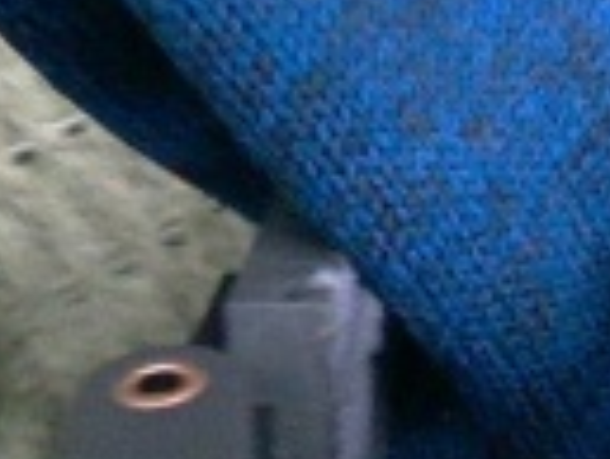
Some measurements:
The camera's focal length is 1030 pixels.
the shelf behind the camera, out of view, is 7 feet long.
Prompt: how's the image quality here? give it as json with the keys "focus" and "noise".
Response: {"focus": "soft and blurry", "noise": "grainy"}

Prompt: Compute the depth of the point at <593, 11> in camera coordinates. Roughly is fine.
Response: approx. 9 centimeters

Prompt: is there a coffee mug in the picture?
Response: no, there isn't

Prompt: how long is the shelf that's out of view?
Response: the shelf is 7 feet long.

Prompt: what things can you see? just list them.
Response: woven fabric, a dark gripper-like part with a coppery ring, a pale mottled surface

